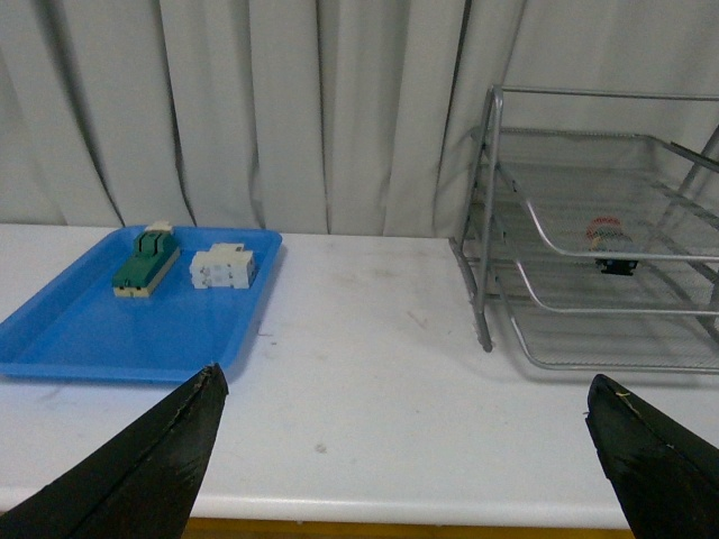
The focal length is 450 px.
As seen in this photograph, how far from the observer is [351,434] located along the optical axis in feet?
1.325

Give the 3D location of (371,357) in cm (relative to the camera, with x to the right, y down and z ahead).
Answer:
(1.3, 8.9, 49.3)

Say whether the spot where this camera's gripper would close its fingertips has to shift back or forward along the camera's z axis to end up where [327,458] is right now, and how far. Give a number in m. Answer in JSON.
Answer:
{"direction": "forward", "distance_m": 0.278}

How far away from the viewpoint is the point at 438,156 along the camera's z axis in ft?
2.141

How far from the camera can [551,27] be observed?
56.4cm

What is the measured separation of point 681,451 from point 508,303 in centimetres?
47.9

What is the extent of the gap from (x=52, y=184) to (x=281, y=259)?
0.371m

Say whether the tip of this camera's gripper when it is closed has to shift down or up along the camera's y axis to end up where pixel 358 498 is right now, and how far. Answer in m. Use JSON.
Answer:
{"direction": "down", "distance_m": 0.153}

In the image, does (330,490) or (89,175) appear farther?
(89,175)

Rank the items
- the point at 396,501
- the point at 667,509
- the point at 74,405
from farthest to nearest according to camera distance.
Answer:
1. the point at 74,405
2. the point at 396,501
3. the point at 667,509

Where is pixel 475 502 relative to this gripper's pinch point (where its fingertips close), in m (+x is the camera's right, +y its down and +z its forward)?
(0.083, 0.157, 0.249)

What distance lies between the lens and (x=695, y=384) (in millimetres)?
469

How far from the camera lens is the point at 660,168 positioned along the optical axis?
0.637 meters

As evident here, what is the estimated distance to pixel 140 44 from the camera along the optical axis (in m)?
0.579

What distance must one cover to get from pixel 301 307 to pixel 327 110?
28.0 cm

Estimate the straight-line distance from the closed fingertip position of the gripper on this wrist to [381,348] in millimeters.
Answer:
409

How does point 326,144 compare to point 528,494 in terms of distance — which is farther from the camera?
point 326,144

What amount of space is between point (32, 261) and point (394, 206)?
0.542 meters

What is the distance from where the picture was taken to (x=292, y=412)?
422 mm

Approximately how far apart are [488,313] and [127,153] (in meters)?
0.565

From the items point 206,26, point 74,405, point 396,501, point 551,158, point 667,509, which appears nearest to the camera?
point 667,509

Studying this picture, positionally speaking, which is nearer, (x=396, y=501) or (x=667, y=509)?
(x=667, y=509)

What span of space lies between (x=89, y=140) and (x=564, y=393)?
2.391 feet

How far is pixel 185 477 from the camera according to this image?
0.273ft

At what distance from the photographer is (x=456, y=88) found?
1.983ft

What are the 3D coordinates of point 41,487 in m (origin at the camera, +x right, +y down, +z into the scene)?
(-0.252, 0.168, 0.353)

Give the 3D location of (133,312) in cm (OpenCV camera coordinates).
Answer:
(-27.8, 4.5, 54.8)
